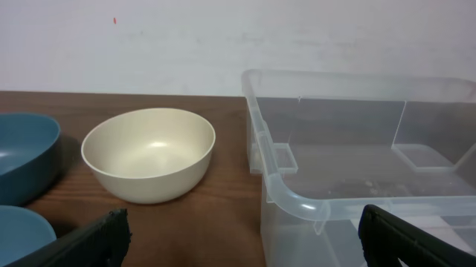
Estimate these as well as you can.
Operator: Can you confirm the cream bowl @ x=146, y=149 lies to the right of the end effector? Write 1 for yes and 0 for no.
Robot: 0
Operator: Can you confirm the blue bowl @ x=30, y=149 lies to the right of the end effector? Write 1 for yes and 0 for no.
Robot: 0
Operator: Can you confirm the container @ x=362, y=139 lies to the right of the end effector? Write 1 for yes and 0 for no.
Robot: 1
